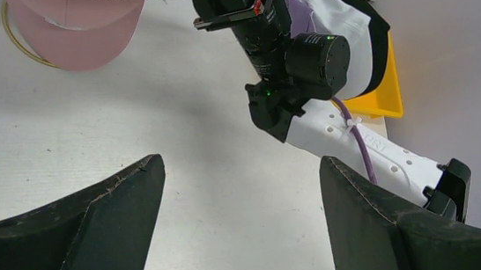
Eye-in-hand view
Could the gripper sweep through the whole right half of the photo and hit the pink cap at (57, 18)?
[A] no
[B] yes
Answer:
A
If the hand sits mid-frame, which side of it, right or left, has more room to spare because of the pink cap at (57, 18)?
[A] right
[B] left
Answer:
A
